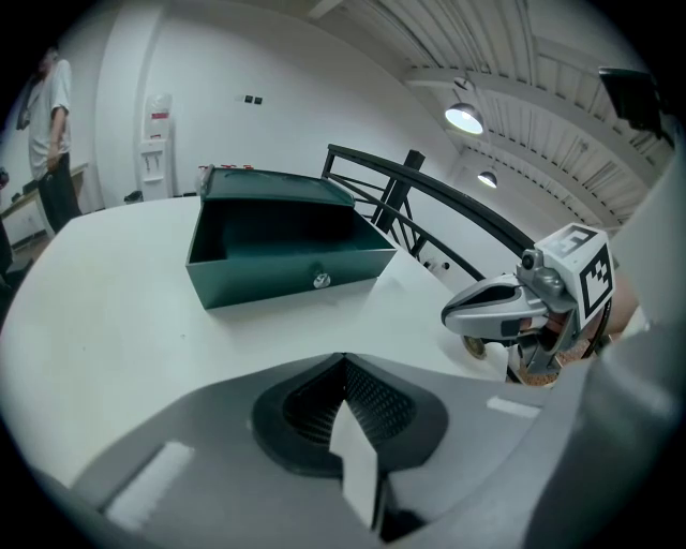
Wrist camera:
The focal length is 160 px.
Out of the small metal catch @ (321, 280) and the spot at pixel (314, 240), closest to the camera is the small metal catch @ (321, 280).
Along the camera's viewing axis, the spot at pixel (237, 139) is 129 centimetres out.
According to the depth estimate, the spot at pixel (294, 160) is 174 centimetres from the camera.
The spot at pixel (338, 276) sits 20 centimetres from the camera.
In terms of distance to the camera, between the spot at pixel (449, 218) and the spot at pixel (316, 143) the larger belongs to the spot at pixel (449, 218).
